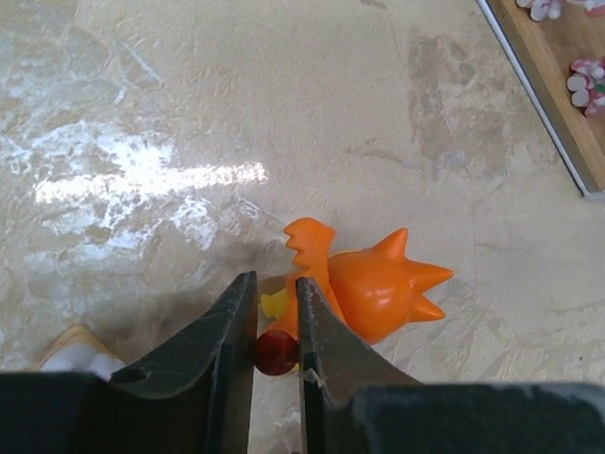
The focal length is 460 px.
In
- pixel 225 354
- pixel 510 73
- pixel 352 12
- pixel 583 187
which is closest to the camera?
pixel 225 354

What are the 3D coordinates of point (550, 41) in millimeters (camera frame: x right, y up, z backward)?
(153, 115, -277)

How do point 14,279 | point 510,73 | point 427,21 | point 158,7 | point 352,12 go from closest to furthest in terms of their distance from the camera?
point 14,279, point 158,7, point 352,12, point 427,21, point 510,73

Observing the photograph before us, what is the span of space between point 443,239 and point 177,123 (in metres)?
0.148

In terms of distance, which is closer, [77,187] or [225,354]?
[225,354]

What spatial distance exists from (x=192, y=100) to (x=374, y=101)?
92 mm

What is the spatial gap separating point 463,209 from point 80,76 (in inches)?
7.77

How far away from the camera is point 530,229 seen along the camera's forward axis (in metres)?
0.278

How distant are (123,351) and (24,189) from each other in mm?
67

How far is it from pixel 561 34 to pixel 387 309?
23.1 cm

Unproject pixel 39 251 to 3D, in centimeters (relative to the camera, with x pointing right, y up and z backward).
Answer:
(-9.1, -0.9, -15.8)

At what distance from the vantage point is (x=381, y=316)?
0.542 feet

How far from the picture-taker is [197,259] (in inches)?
7.20

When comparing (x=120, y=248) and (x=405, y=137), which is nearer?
(x=120, y=248)

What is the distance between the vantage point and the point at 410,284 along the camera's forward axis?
0.172 meters

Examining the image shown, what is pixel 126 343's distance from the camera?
169 millimetres

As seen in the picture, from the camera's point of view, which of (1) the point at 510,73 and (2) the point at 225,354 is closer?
(2) the point at 225,354

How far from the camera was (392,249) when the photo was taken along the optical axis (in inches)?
6.98

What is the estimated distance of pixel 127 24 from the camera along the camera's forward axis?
0.175 metres

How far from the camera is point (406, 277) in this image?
0.563 ft

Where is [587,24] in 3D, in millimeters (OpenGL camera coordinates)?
(190, 135, -297)

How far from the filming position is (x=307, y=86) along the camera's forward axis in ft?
0.692

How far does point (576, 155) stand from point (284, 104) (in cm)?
20.2
